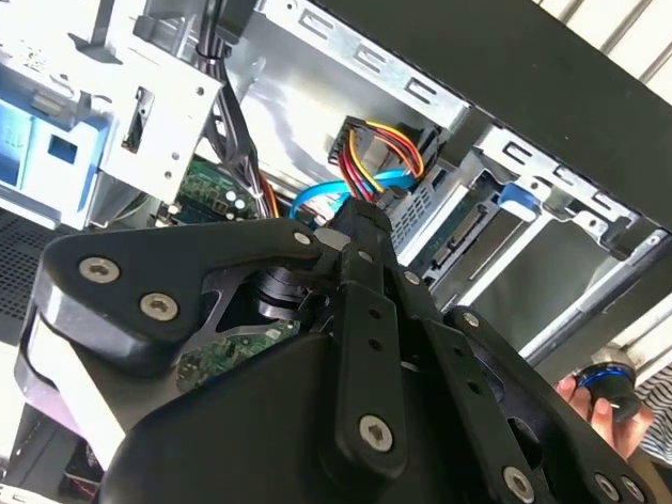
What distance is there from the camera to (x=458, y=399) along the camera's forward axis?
7.9 centimetres

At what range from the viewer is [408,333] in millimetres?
106

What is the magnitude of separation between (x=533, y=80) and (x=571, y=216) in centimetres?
7.4

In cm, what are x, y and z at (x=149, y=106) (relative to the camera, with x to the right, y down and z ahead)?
(-7.6, -5.9, 17.0)

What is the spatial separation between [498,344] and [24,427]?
0.347m

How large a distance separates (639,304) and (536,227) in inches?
2.33

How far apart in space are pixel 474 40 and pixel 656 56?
0.257 meters

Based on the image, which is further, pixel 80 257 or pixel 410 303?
pixel 410 303

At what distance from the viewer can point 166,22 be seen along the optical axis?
0.548 feet

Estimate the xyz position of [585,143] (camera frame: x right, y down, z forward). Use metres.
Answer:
(0.094, -0.041, 0.159)

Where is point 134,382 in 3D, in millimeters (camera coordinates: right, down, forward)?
(-32, 21, 67)

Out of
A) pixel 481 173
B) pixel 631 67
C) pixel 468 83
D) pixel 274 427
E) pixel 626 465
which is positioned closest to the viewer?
pixel 274 427

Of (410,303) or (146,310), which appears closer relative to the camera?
(146,310)

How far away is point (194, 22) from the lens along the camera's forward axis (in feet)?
0.605

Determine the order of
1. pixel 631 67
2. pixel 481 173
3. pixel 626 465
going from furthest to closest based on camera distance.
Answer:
pixel 631 67
pixel 481 173
pixel 626 465

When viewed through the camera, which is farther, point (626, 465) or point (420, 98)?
point (420, 98)

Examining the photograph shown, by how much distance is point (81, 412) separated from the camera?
0.214 ft

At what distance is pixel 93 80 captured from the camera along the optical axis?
160 millimetres

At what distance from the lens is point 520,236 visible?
0.668 feet

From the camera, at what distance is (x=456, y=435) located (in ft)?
0.248

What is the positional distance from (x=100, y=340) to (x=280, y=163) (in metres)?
0.297

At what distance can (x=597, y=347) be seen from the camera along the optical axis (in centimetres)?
21.2

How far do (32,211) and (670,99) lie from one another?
0.425m
